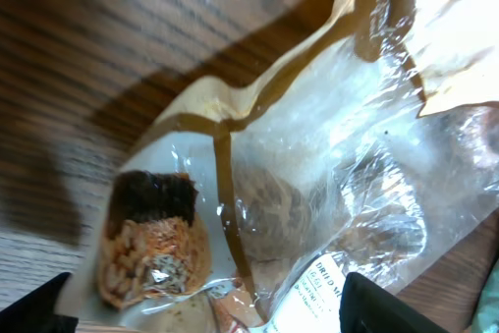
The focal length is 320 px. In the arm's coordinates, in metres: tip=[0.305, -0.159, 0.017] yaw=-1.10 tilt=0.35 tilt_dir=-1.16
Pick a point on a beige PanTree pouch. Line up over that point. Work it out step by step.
Beige PanTree pouch: at (293, 185)
Where the gripper would land: (201, 290)
Error right in the picture ≈ 0.035 m
Error up in the picture ≈ 0.023 m
Picture right, in the arm's axes = (cos(yaw), sin(yaw)) = (cos(-1.10), sin(-1.10)) = (0.454, -0.891)
Picture up, in the arm's axes = (-sin(yaw), cos(yaw)) = (0.891, 0.454)
Move = error right · picture right + error up · picture up = 0.035 · (0.454, -0.891) + 0.023 · (0.891, 0.454) = (0.036, -0.021) m
Goal = tip + move = (0.305, -0.159) + (0.036, -0.021) = (0.341, -0.180) m
Length of the move = √(0.036² + (-0.021)²) = 0.042 m
Already lined up (within 0.02 m)? 0.042 ≥ 0.02, so no
